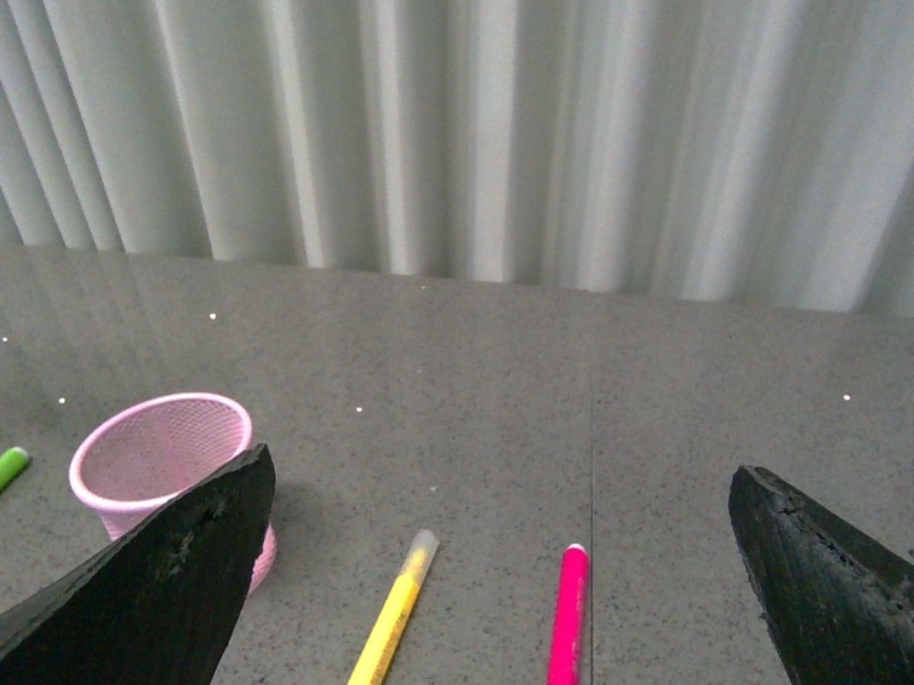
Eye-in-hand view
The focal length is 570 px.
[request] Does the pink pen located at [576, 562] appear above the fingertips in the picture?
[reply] No.
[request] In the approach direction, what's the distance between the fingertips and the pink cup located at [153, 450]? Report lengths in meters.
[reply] Approximately 0.18 meters.
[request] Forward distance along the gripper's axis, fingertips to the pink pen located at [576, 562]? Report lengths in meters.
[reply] Approximately 0.15 meters.
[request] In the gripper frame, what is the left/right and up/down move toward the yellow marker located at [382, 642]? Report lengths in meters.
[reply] Left by 0.05 meters / down by 0.21 meters.
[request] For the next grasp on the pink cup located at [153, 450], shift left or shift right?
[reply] Left.
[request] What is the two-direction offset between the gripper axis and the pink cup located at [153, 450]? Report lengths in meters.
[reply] Left by 0.19 meters / down by 0.15 meters.
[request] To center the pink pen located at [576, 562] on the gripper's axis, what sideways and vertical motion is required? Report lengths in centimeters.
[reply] Right by 6 centimeters / down by 21 centimeters.
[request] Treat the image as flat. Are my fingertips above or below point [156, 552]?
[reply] Above.
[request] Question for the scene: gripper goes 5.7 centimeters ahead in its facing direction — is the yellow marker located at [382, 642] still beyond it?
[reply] Yes.
